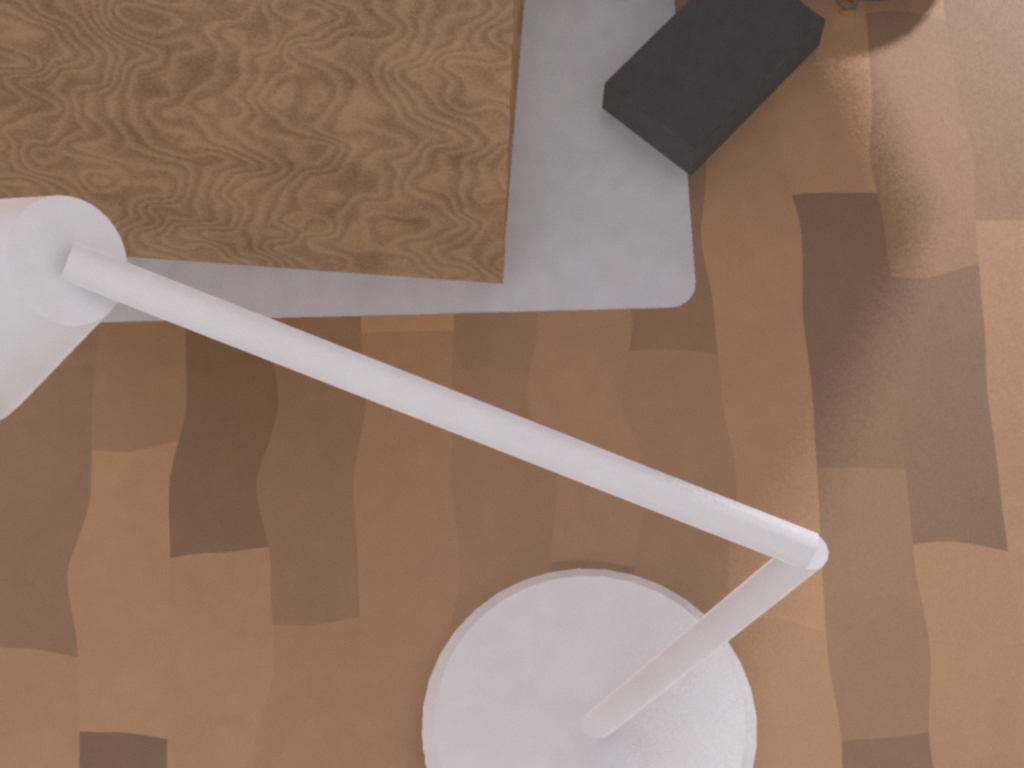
Of the two, the nut located at (846, 10) and the point at (271, 357), which one is farther back? Use a full sentence. Answer: Ranking the nut located at (846, 10) and the point at (271, 357) by depth, the farther comes out as the nut located at (846, 10).
Please tell me the depth of the box located at (709, 73) as seen from the camera. Use a full sentence. Answer: Looking through the camera, the box located at (709, 73) is about 1170 mm away.
Tell me the distance between the camera and the point at (155, 103). Use a full sentence. Answer: Seen from the camera, the point at (155, 103) lies at a depth of 1030 mm.
does the point at (112, 93) sit further than 500 mm away from the lens Answer: yes
camera to the point at (109, 628) distance pls
Use a full sentence. Answer: The picture puts the point at (109, 628) at a depth of 1083 mm.
